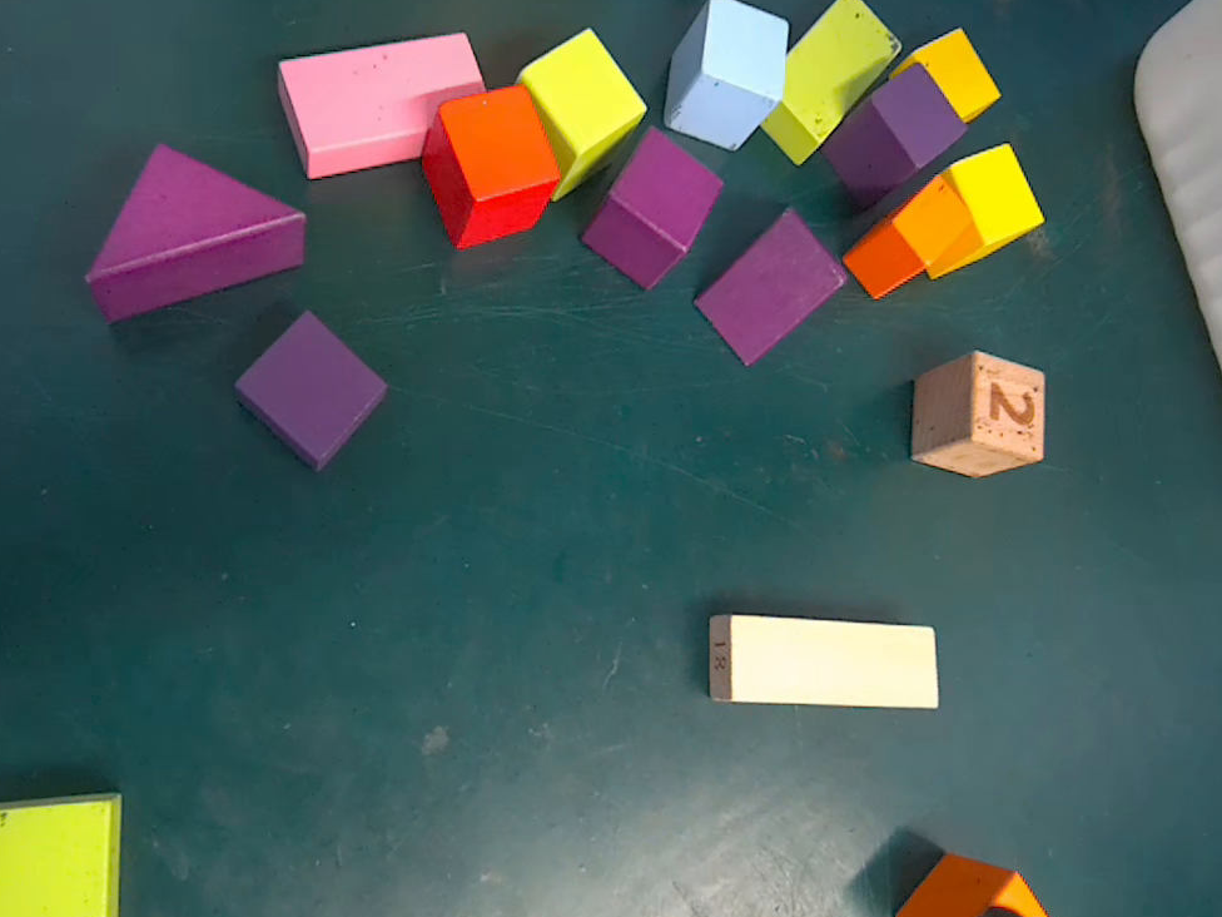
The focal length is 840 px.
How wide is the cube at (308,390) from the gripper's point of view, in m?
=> approx. 0.032 m
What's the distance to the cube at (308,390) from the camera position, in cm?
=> approx. 23.1 cm
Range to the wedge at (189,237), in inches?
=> approx. 8.5 in
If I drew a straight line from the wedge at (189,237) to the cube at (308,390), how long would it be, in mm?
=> approx. 47 mm
